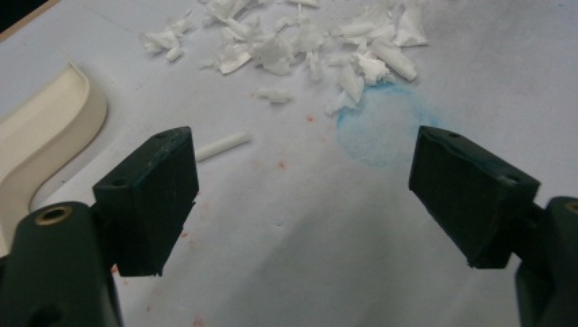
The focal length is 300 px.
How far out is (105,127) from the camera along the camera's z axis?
18.9cm

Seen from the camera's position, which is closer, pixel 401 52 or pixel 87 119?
pixel 401 52

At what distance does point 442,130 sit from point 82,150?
19.9 cm

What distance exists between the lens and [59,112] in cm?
20.7

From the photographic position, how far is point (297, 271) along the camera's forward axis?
0.11 meters

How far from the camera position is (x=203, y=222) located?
0.443 feet

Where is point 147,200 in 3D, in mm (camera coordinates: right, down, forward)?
(-35, 9, 73)

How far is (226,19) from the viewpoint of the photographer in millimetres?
212

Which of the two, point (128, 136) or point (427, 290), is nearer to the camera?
point (427, 290)

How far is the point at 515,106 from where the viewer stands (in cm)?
12.6

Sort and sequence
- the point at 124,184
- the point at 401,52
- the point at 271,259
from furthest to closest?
the point at 401,52 → the point at 271,259 → the point at 124,184

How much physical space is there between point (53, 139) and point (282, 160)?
133 mm

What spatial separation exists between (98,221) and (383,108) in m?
0.12

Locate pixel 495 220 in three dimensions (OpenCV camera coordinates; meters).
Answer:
(0.050, 0.014, 0.070)

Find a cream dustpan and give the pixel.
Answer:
[41,135]

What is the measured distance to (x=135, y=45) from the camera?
0.764 feet

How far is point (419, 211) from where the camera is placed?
0.373 feet

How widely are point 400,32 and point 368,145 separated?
7.4 centimetres
